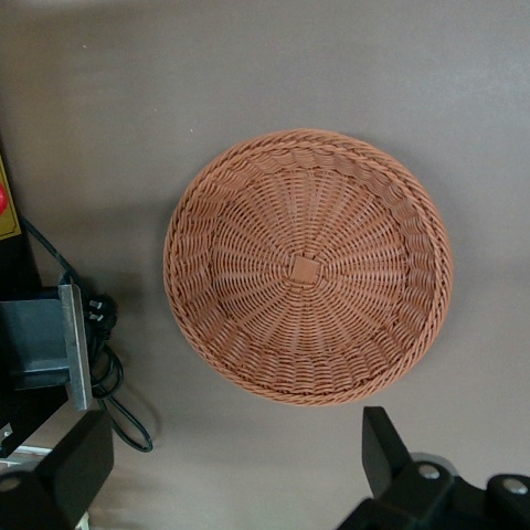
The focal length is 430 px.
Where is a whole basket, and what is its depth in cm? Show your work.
Position in the image: (307, 254)
Edge pixels: (165, 267), (451, 267)
Apparent span = 451 − 165 = 286 px
Physical span ≈ 28.7 cm
Depth = focal length × physical span / apparent span = 430 × 28.7 / 286 = 43.2 cm
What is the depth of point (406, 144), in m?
0.432
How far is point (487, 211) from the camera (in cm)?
44.3
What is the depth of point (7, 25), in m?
0.445
